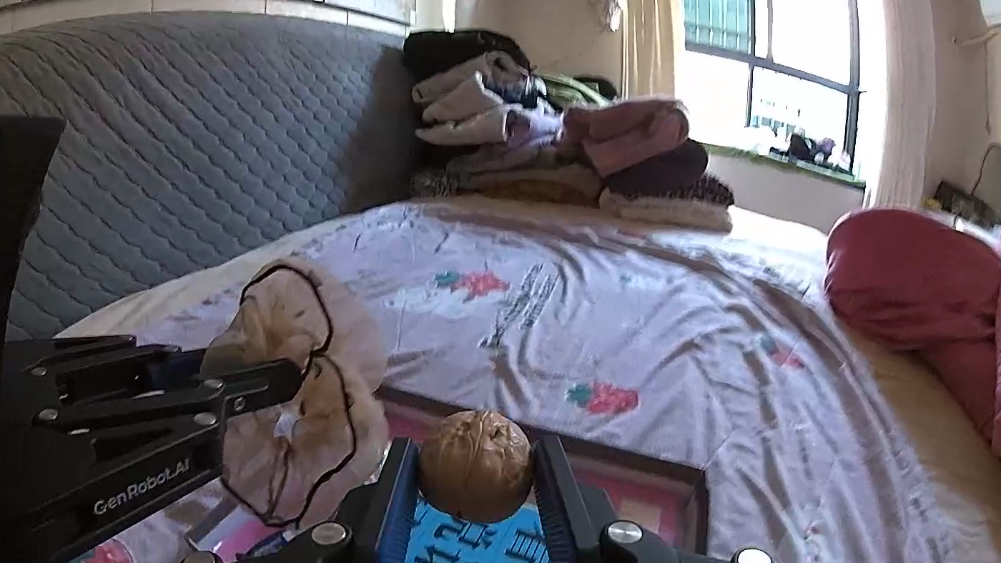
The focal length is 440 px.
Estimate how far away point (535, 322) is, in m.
0.539
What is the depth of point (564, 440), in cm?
33.0
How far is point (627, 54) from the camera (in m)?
2.036
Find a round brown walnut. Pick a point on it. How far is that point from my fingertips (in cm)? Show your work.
Where the fingertips would meet: pixel (482, 457), depth ≈ 12.9 cm
Round brown walnut: pixel (475, 466), depth ≈ 10.6 cm
Ahead = object depth - fingertip depth = 10.6 - 12.9 = -2.3 cm
Right of the fingertips ≈ -0.2 cm
Down from the fingertips ≈ -0.4 cm
Distance = √(ahead² + right² + down²) = √((-2.3)² + (-0.2)² + (-0.4)²) = 2.3 cm
